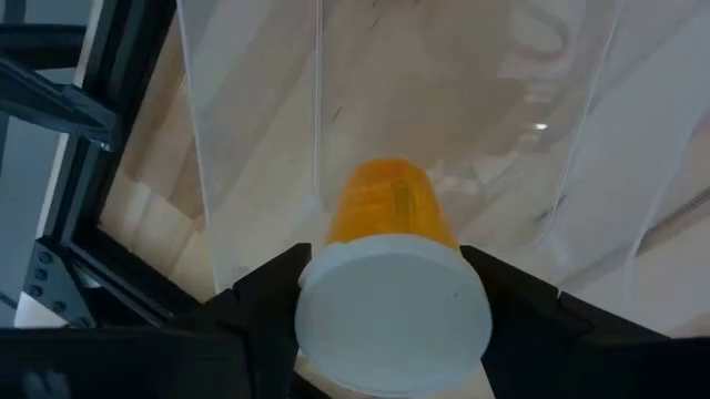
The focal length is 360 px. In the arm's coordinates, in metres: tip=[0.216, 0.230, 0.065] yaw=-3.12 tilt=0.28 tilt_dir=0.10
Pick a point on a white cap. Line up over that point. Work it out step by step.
White cap: at (395, 325)
Spot straight below the gripper: (390, 264)
Error right in the picture ≈ 0.007 m
Error up in the picture ≈ 0.008 m (measured parallel to the ground, though from here the point appears below the landing spot)
Picture right, in the arm's axes = (cos(yaw), sin(yaw)) = (cos(-3.12), sin(-3.12)) = (-1.000, -0.022)
Picture up, in the arm's axes = (-sin(yaw), cos(yaw)) = (0.022, -1.000)
Move = error right × picture right + error up × picture up = 0.007 × (-1.000, -0.022) + 0.008 × (0.022, -1.000) = (-0.007, -0.008) m
Target = tip + move = (0.216, 0.230) + (-0.007, -0.008) = (0.209, 0.222) m
Distance to move = √((-0.007)² + (-0.008)²) = 0.011 m
Lined up to begin with (within 0.02 m)? 0.011 < 0.02, so yes
